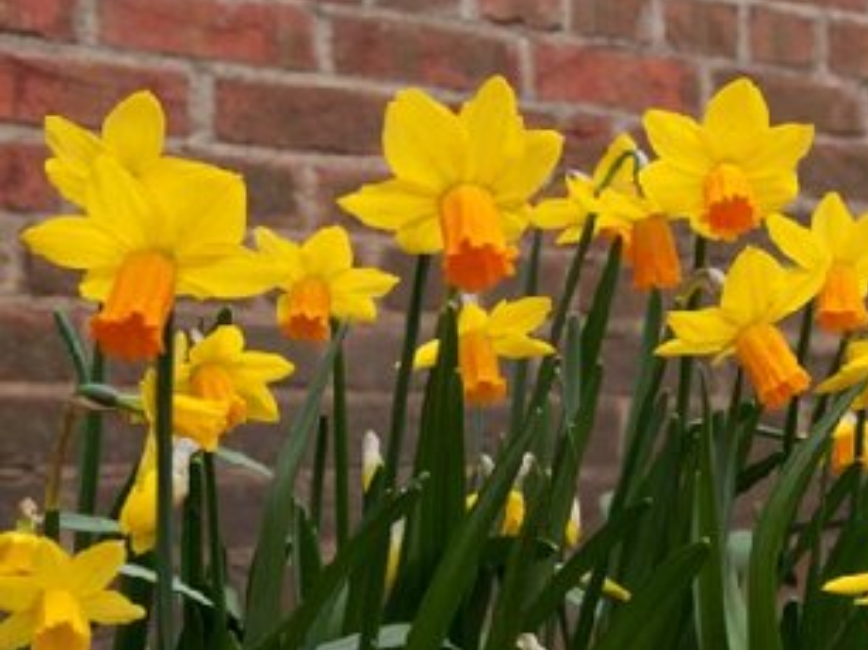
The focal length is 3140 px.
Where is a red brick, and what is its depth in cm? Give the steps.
Pixel: (204, 26)
Endpoints: (100, 12), (312, 40)
Span in pixels = √((312 - 100)² + (40 - 12)²) = 214 px
Physical span ≈ 17.4 cm
Depth = focal length · physical span / span in pixels = 3140 · 17.4 / 214 = 255.3 cm
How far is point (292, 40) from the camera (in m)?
2.62
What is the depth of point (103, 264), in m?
1.35
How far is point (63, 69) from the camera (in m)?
2.47
